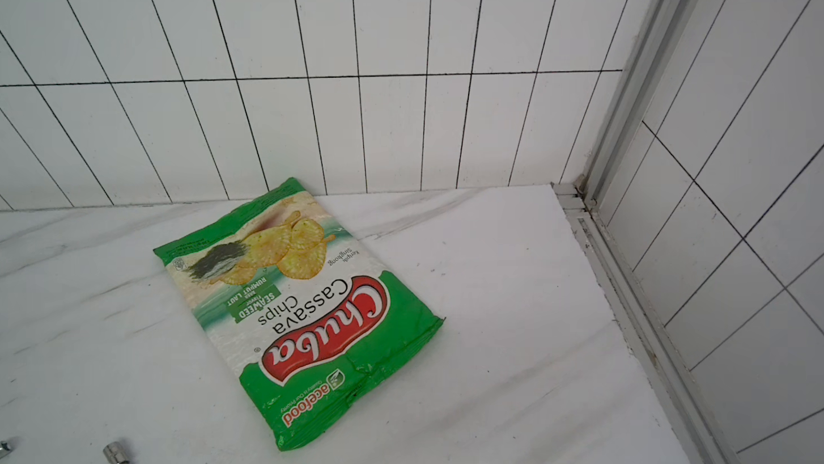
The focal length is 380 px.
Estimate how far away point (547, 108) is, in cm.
47.8
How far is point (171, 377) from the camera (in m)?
0.348
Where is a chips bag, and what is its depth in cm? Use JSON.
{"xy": [309, 317], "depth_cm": 37.9}
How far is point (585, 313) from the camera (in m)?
0.404
